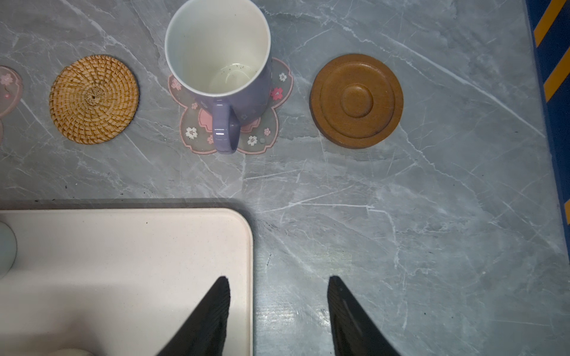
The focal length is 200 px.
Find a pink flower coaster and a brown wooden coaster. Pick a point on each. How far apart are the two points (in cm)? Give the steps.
Pink flower coaster: pixel (258, 136), depth ≈ 24.4 cm
Brown wooden coaster: pixel (357, 95), depth ≈ 24.5 cm
Offset in the image plane ≈ 13.0 cm
Depth offset = 24.5 − 24.4 = 0.1 cm
Total distance = √(offset in the image plane² + depth offset²) = √(13.0² + 0.1²) = 13.0 cm
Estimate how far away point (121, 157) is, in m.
0.242
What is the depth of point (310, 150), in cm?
24.3
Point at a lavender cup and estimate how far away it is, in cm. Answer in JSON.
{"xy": [218, 36], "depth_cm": 20.6}
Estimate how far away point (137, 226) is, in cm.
23.0
